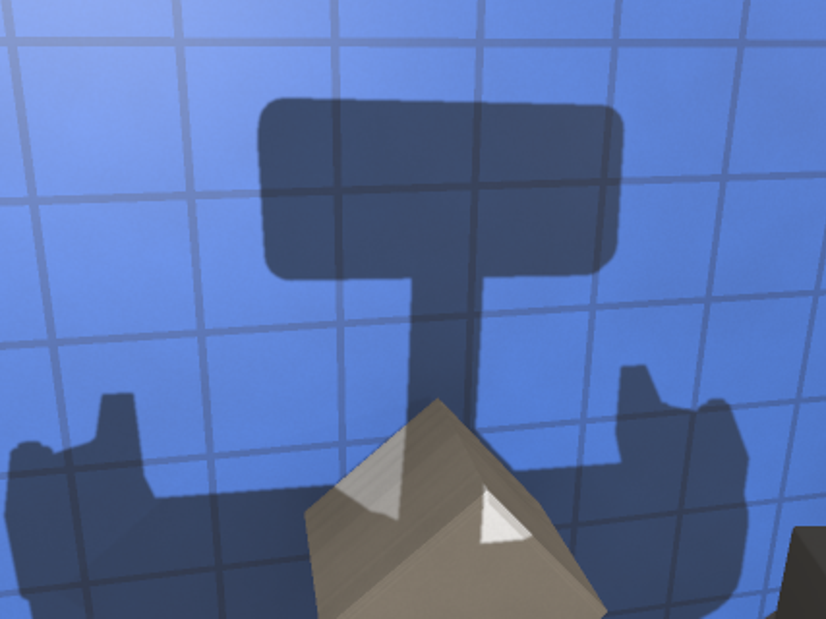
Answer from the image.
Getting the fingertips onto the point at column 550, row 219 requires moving 4.1 cm to the right, 1.6 cm up and 9.9 cm forward.
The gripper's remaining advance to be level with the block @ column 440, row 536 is 4.7 cm.
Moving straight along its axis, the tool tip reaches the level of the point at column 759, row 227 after 10.9 cm.
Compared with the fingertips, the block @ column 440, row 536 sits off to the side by 1.4 cm to the right.
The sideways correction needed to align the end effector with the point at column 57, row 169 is 6.3 cm to the left.
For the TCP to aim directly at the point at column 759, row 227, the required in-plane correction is 9.5 cm to the right and 1.1 cm up.
